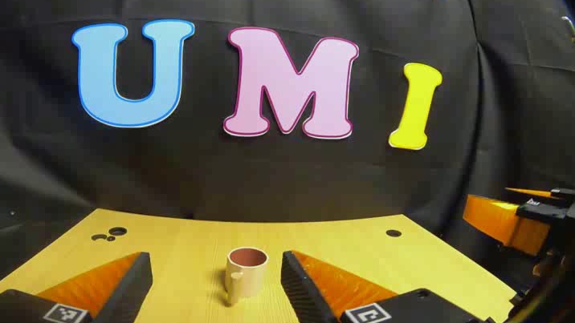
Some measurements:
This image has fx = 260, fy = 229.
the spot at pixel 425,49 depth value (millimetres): 674
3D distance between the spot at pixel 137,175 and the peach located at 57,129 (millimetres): Not in frame
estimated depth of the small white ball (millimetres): Small white ball not found
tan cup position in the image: 245,274
